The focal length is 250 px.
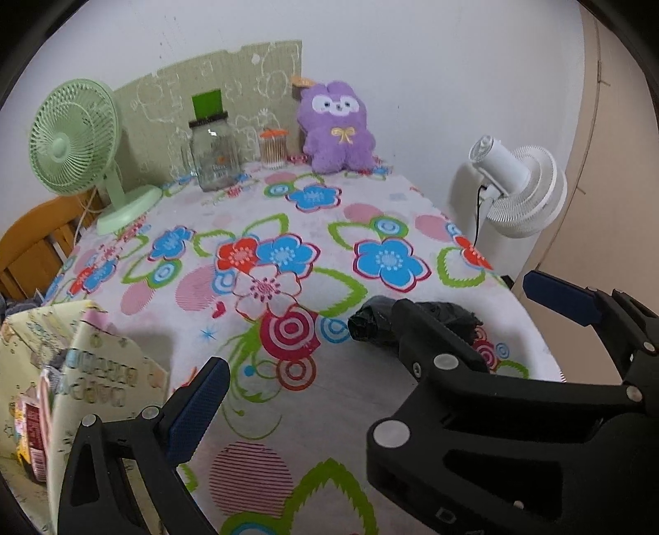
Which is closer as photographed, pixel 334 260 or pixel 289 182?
pixel 334 260

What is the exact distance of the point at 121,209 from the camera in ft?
1.17

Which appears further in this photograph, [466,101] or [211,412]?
[466,101]

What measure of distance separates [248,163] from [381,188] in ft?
1.01

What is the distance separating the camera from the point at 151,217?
0.35 m

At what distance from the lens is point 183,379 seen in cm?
16.8

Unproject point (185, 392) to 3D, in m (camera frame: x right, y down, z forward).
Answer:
(-0.055, 0.039, 0.078)

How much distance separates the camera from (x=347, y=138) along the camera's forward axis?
0.39 metres

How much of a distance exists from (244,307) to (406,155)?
578 mm

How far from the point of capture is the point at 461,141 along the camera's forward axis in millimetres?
562

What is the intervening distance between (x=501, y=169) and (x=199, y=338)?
0.66m

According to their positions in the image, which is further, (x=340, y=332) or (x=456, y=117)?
(x=456, y=117)

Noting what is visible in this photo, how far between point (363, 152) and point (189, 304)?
0.38 meters

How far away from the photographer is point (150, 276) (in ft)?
0.82

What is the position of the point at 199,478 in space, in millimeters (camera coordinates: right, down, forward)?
(-89, 128, 116)

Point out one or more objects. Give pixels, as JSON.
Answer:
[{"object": "yellow patterned fabric bin", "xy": [82, 362]}]

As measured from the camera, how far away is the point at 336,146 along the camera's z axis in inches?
15.54

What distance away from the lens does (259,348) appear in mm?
190
